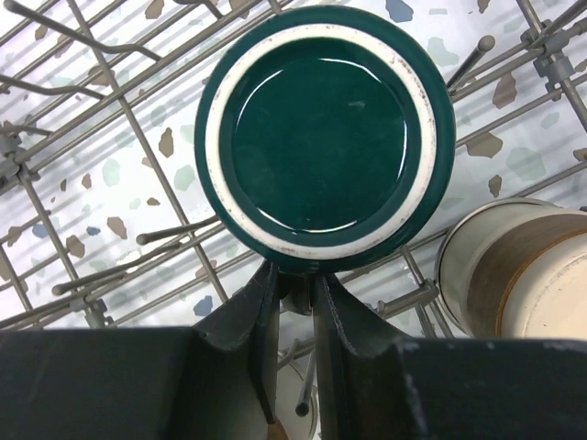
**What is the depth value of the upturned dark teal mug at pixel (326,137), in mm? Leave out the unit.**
113

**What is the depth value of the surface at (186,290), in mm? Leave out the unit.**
265

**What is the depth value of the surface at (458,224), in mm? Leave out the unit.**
184

